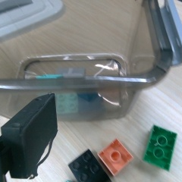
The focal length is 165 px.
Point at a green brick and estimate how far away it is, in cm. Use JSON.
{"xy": [159, 146], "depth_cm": 21.0}
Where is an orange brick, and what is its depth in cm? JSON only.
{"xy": [116, 157], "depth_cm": 20.4}
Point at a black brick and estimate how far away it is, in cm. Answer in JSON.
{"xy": [87, 168], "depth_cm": 19.7}
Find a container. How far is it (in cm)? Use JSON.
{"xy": [151, 76], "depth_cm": 12.8}
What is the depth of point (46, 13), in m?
0.243
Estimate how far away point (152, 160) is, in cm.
20.6
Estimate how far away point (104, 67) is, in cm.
29.4
